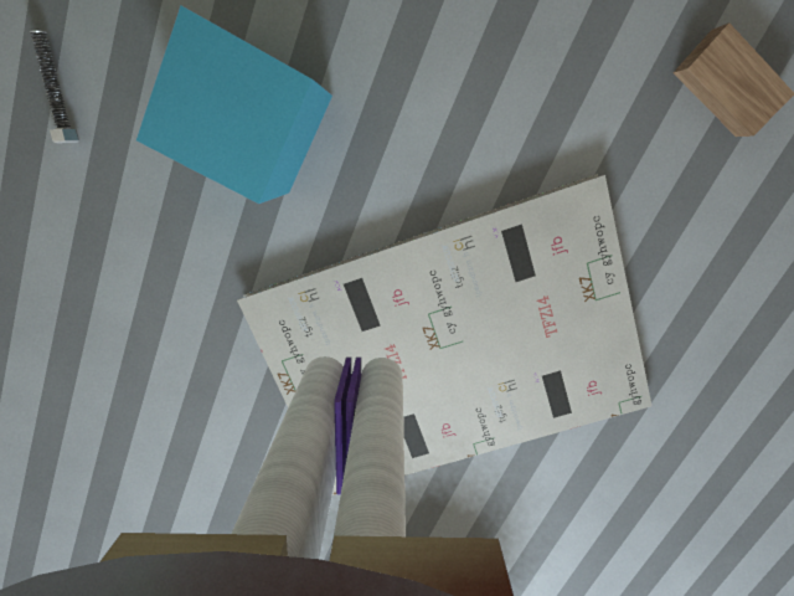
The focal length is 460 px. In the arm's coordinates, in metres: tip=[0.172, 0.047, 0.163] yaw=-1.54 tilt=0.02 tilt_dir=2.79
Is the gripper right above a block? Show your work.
Block: pixel (231, 111)
Going straight down, the gripper lands at: (377, 279)
Error right in the image: about -0.049 m
Error up in the image: about 0.071 m
Image right, in the arm's axes = (cos(yaw), sin(yaw)) = (cos(-1.54), sin(-1.54)) = (0.031, -1.000)
Image up, in the arm's axes = (-sin(yaw), cos(yaw)) = (1.000, 0.031)
Move = error right * image right + error up * image up = -0.049 * (0.031, -1.000) + 0.071 * (1.000, 0.031) = (0.069, 0.051) m
Target = tip + move = (0.172, 0.047) + (0.069, 0.051) = (0.241, 0.098) m
Length of the move = sqrt(0.069^2 + 0.051^2) = 0.086 m
Lined up (within 0.02 m)? 0.086 >= 0.02, so no
